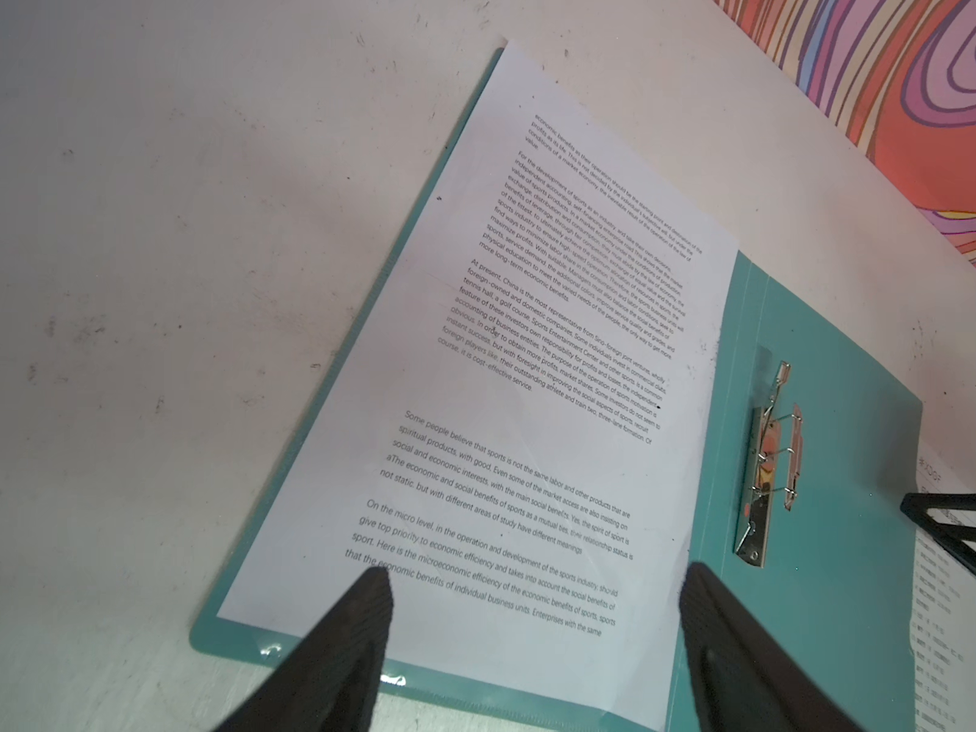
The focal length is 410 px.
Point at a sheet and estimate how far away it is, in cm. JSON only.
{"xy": [495, 468], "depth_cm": 20.2}
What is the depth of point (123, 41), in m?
0.162
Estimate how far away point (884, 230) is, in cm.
44.8
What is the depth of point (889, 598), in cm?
33.6
